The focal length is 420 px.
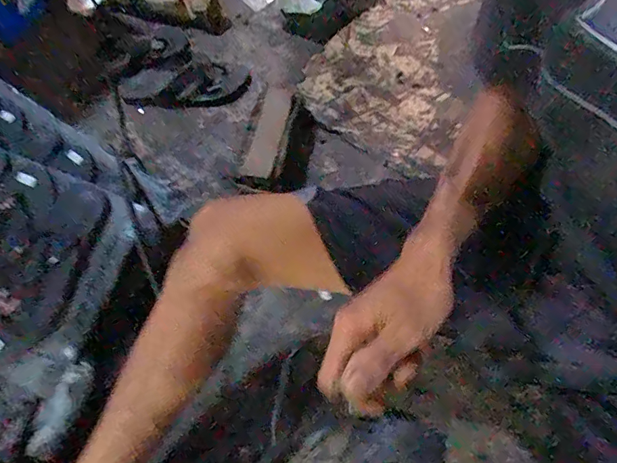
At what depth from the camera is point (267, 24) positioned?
93.5 cm

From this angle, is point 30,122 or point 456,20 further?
point 456,20

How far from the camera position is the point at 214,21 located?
92.7 cm

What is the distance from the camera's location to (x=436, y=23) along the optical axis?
881 millimetres

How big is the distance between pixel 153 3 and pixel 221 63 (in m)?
0.194

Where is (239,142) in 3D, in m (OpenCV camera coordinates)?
(-0.125, -0.161, 0.752)

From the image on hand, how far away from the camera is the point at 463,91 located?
80.2 cm

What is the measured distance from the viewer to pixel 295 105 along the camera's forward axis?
774 mm

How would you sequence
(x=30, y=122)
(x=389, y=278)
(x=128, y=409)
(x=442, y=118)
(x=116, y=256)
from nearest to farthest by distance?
1. (x=389, y=278)
2. (x=128, y=409)
3. (x=116, y=256)
4. (x=30, y=122)
5. (x=442, y=118)

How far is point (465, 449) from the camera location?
21.47 inches

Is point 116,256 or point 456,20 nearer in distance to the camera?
point 116,256

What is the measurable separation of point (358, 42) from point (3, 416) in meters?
0.855

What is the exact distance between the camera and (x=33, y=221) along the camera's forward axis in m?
0.577

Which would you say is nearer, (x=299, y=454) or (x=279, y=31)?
(x=299, y=454)

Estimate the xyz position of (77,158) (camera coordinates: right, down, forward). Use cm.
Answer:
(-37.1, -11.7, 66.8)

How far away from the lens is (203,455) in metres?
0.529

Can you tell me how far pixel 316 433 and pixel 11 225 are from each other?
496 millimetres

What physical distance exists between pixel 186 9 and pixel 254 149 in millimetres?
414

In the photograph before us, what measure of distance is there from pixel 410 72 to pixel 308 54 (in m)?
0.211

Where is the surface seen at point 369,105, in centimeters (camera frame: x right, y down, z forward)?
(11.6, -24.3, 80.0)

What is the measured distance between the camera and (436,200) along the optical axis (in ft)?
1.214

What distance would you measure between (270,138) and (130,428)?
0.492m

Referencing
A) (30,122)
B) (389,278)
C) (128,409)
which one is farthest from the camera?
(30,122)
